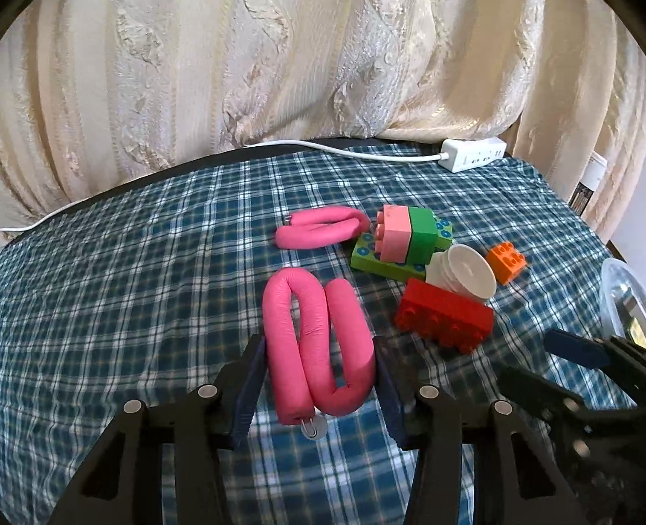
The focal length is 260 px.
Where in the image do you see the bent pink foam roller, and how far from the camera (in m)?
(316, 346), 0.106 m

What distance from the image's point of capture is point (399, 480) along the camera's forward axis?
0.10 metres

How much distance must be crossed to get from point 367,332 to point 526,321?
167 mm

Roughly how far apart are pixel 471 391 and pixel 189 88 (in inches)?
17.63

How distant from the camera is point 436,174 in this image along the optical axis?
0.33m

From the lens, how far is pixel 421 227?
0.578 ft

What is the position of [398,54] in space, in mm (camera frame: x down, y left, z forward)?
(-259, -95, 239)

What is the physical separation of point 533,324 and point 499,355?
55mm

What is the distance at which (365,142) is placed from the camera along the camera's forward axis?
0.38 metres

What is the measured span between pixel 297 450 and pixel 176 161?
41.4cm

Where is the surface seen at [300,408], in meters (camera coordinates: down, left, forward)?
(0.056, 0.008, 0.089)

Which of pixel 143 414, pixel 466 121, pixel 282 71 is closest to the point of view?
pixel 143 414

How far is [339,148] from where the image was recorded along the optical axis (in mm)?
369

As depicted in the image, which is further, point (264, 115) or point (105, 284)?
point (264, 115)

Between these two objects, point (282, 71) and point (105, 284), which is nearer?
point (105, 284)

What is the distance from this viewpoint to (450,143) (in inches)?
12.53

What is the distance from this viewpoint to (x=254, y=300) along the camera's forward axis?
18.8 centimetres

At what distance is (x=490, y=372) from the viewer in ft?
0.48
